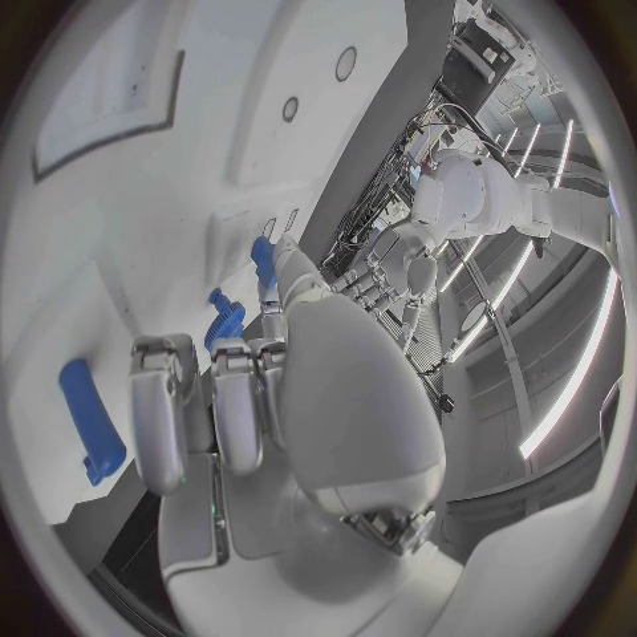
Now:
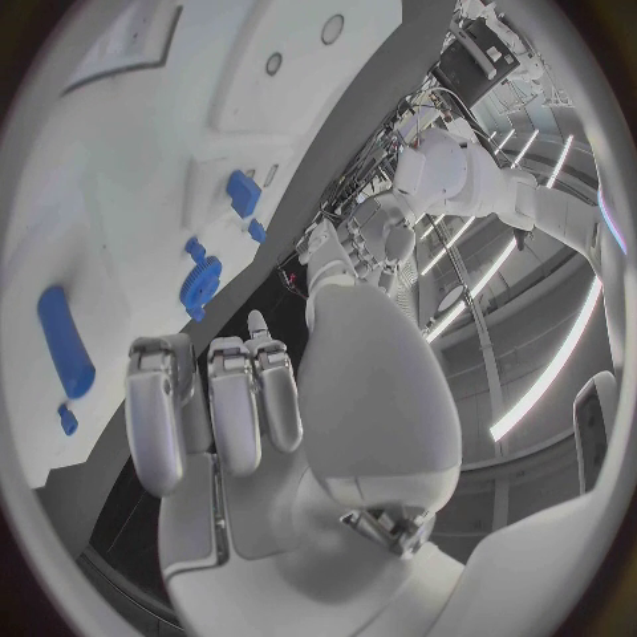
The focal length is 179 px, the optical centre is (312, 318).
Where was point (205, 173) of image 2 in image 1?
[227, 229]
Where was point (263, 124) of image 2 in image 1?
[283, 172]
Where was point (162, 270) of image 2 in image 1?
[187, 322]
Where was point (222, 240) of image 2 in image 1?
[245, 288]
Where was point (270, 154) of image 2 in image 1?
[290, 200]
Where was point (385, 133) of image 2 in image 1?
[396, 156]
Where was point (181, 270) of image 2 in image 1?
[205, 320]
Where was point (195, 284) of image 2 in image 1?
[220, 332]
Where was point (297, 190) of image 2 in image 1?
[316, 227]
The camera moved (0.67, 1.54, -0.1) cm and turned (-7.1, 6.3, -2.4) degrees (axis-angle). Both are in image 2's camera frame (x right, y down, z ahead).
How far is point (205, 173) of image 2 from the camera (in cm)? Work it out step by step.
Match in image 1: (227, 229)
Lens distortion: too large to triangulate
Estimated depth: about 8.8 cm
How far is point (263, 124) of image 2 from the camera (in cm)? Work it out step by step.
Match in image 1: (283, 172)
Lens distortion: too large to triangulate
Estimated depth: about 9.7 cm
